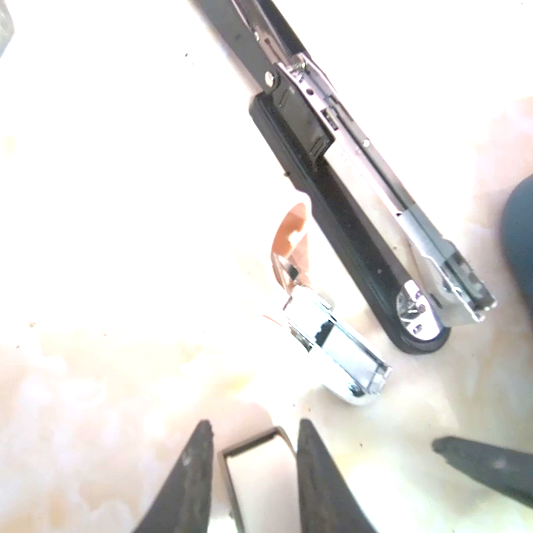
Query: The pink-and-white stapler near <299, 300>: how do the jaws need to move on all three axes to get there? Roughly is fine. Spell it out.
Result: Right by two centimetres, up by two centimetres, forward by four centimetres
